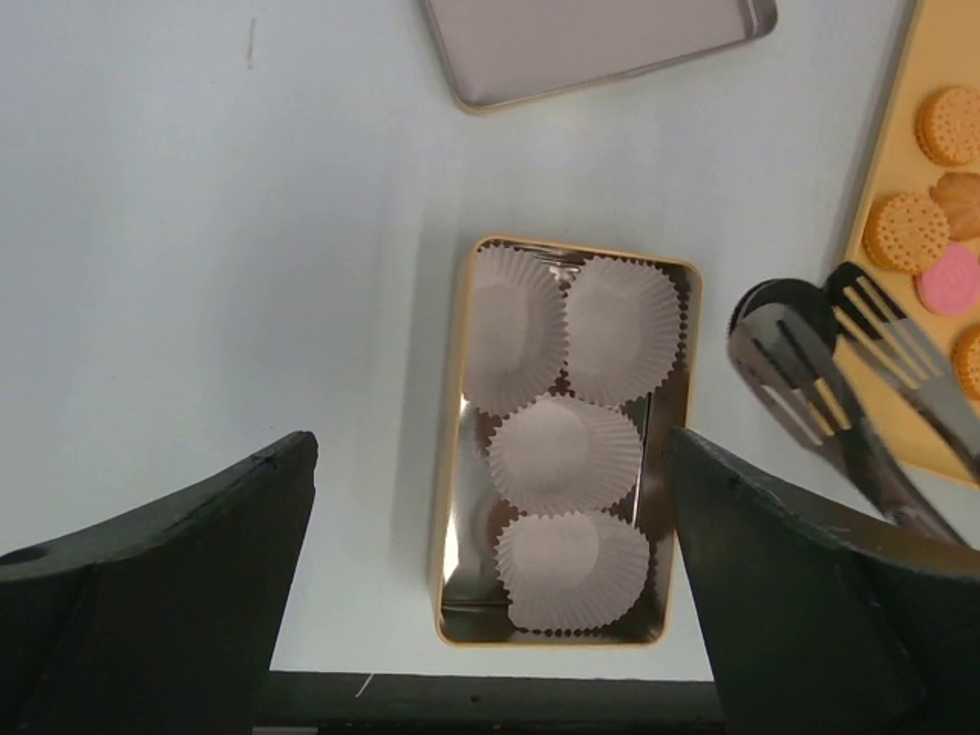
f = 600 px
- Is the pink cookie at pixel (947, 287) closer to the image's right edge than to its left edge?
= yes
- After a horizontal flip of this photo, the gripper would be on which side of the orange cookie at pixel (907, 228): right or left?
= right
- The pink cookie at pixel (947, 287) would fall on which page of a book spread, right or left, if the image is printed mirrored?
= left
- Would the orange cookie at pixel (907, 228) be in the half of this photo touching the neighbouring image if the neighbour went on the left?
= no
